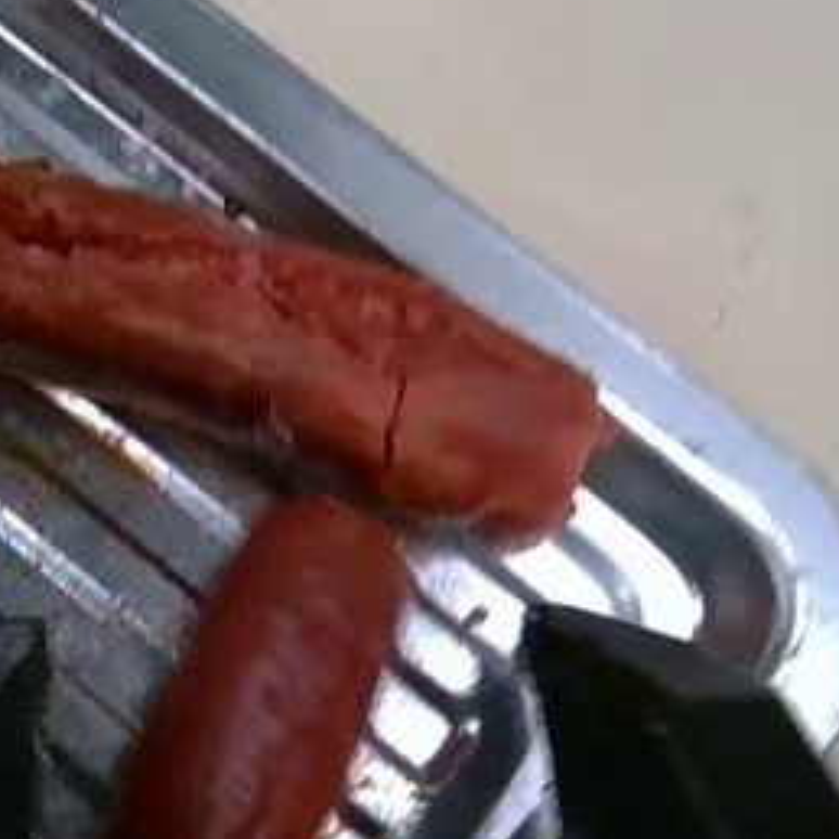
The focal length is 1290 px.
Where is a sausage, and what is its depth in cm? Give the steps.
Position in the image: (356, 365)
Opposite edges: (40, 373), (100, 187)
Apparent size = √((100 − 40)² + (373 − 187)²) = 195 px
Actual size ≈ 1.8 cm
Distance = focal length × actual size ÷ apparent size = 1290 × 1.8 ÷ 195 = 11.9 cm
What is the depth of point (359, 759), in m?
0.121
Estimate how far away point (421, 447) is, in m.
0.115
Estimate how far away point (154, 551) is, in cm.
12.4
